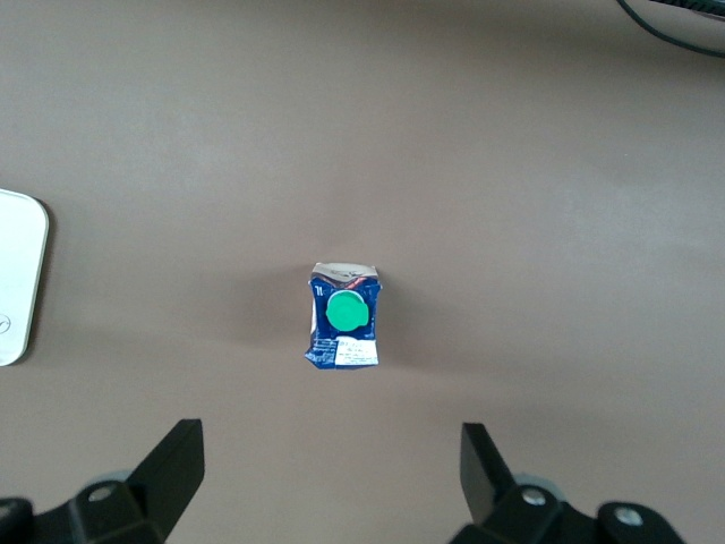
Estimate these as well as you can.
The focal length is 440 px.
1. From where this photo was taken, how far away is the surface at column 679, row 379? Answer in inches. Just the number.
23.0
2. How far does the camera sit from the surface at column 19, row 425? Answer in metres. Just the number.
0.570
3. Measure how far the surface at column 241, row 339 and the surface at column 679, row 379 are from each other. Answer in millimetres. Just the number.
584
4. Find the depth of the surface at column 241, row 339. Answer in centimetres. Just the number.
56.6
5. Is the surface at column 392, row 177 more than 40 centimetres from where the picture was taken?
yep
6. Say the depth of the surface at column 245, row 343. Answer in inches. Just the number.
22.3
